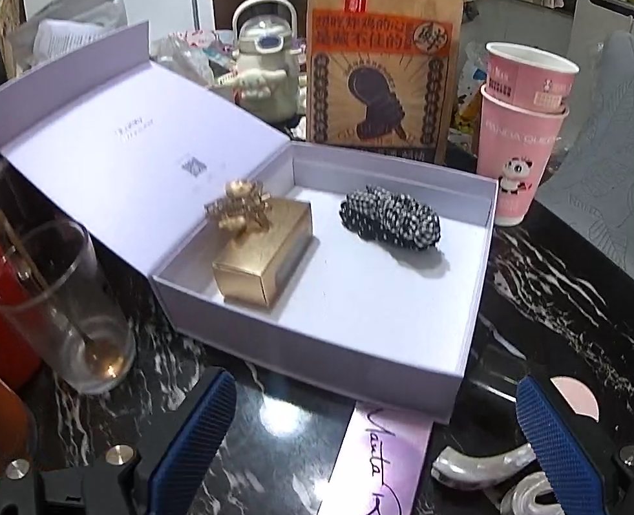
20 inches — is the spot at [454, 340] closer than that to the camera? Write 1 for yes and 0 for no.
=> 1
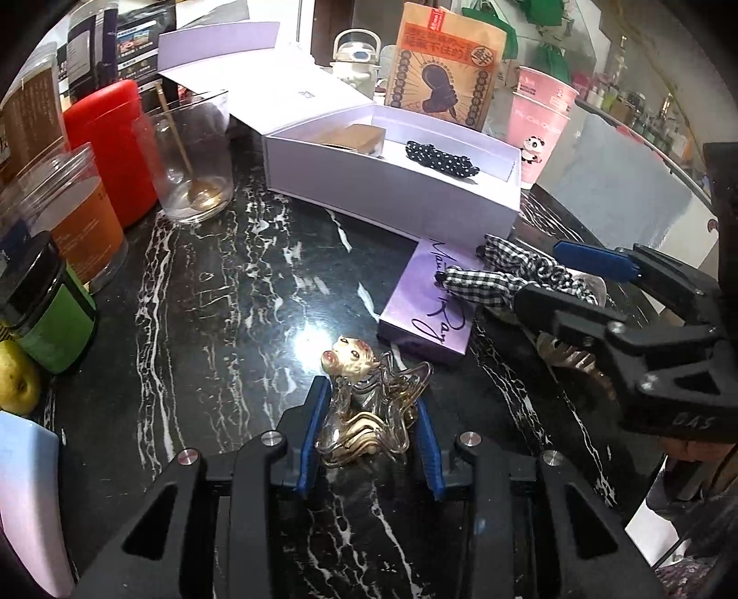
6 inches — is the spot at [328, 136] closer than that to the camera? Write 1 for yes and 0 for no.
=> 0
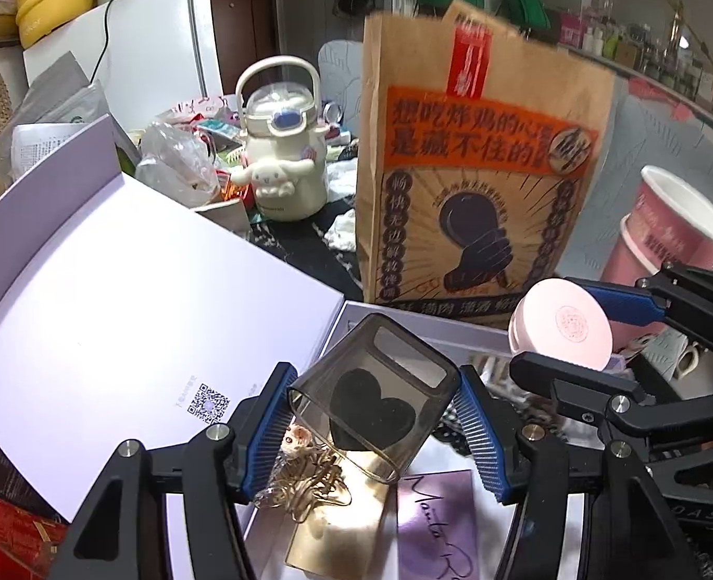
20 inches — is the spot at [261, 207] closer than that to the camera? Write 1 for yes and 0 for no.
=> 1
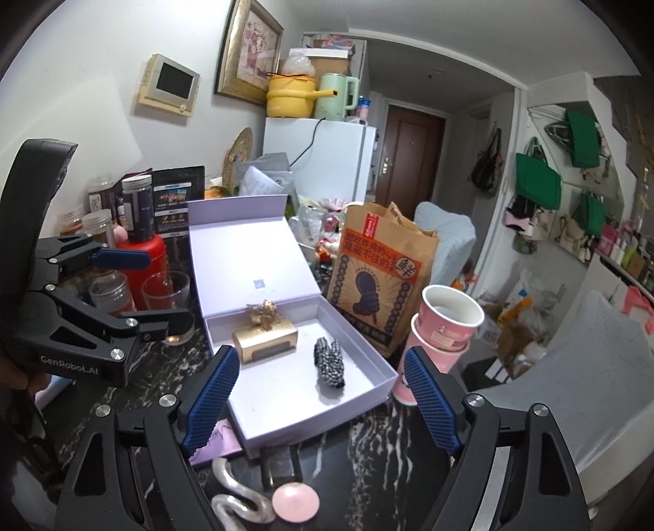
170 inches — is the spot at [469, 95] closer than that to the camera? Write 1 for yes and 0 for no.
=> 1
